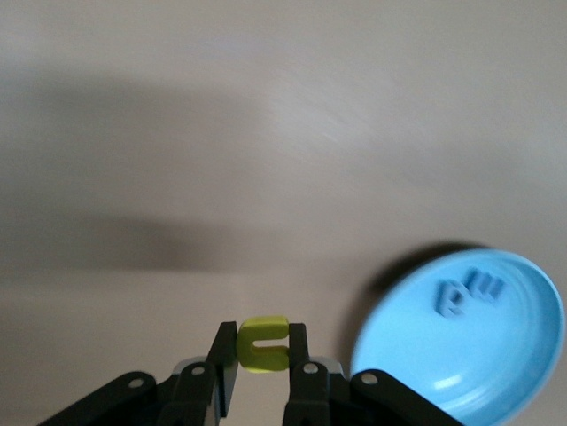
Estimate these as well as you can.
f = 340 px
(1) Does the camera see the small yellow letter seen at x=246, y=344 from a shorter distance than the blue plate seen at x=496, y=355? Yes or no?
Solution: yes
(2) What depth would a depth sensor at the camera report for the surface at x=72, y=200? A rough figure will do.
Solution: 23 cm
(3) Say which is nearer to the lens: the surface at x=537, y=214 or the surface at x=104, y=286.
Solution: the surface at x=104, y=286
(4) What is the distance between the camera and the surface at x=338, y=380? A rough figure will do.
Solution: 12 cm
